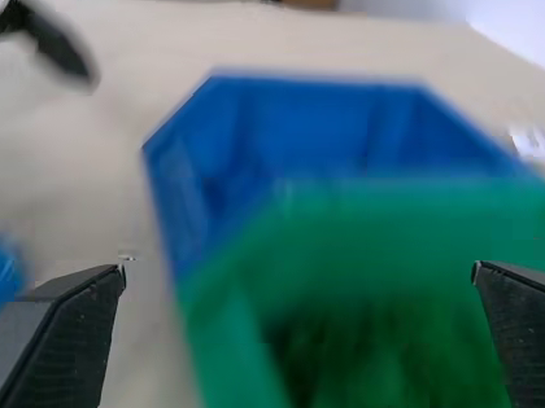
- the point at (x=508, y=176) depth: 24.4 centimeters.
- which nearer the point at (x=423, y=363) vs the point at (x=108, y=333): The point at (x=108, y=333).
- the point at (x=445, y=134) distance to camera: 29.9 centimeters.
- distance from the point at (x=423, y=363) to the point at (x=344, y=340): 3.3 centimeters.
